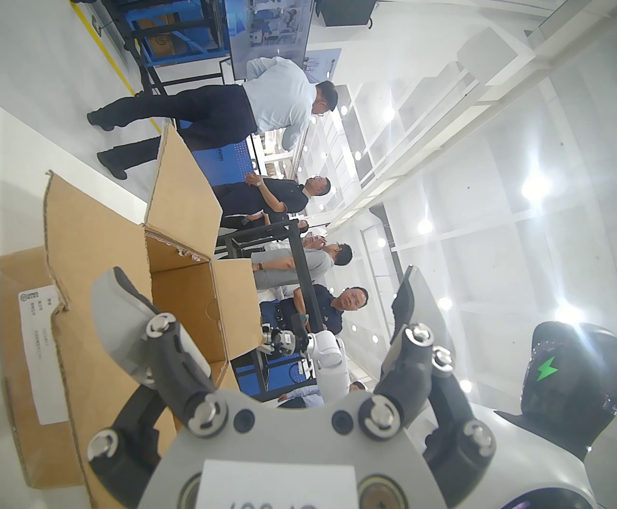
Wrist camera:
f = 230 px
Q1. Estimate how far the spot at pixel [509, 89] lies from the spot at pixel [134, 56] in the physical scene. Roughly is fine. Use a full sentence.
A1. The spot at pixel [134, 56] and the spot at pixel [509, 89] are 5.3 metres apart.

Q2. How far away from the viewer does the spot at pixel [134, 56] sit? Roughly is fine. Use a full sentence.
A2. The photo places the spot at pixel [134, 56] at a depth of 2.1 metres.

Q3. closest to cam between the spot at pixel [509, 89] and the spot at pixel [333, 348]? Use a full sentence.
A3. Comparing the spot at pixel [509, 89] and the spot at pixel [333, 348], the smaller distance from the camera belongs to the spot at pixel [333, 348].

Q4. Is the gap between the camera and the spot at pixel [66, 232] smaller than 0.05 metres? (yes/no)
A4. No.

